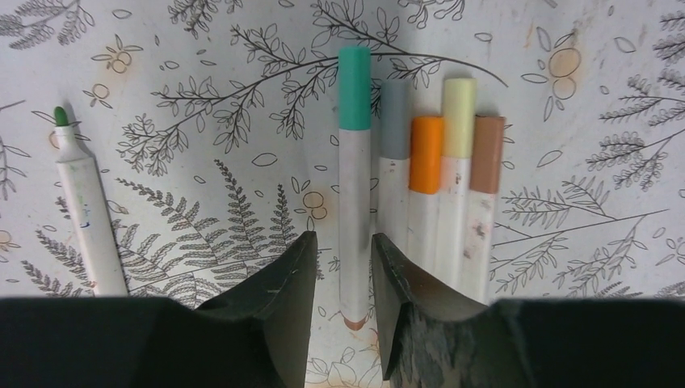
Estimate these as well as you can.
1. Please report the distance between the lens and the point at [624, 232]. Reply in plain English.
The point at [624, 232] lies at roughly 6.5 inches from the camera.
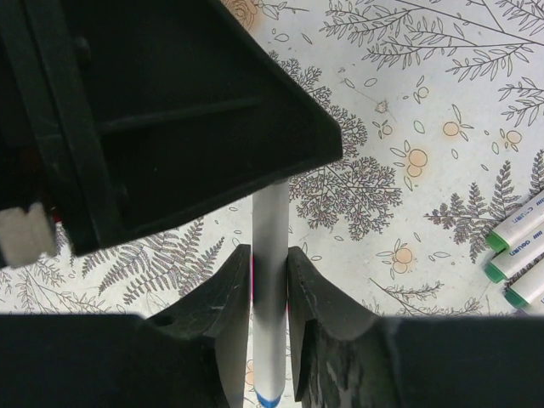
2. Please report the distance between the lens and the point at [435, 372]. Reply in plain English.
The point at [435, 372] lies at roughly 1.2 inches from the camera.
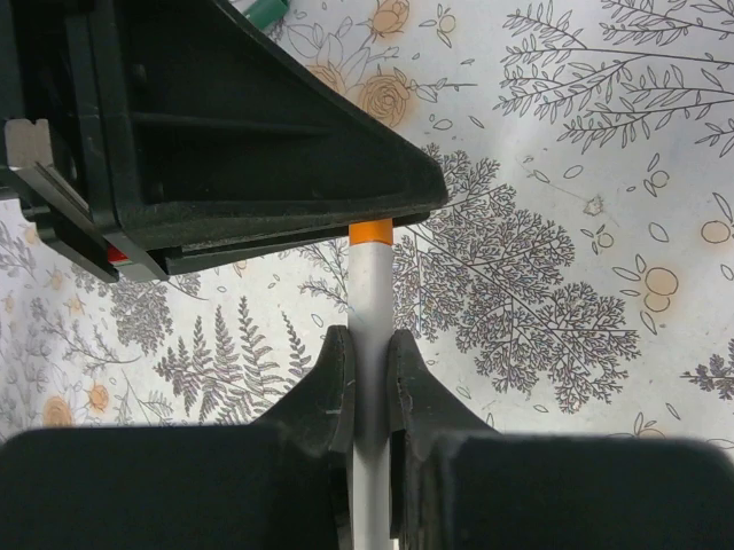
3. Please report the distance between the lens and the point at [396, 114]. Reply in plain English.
The point at [396, 114] lies at roughly 9.0 inches from the camera.
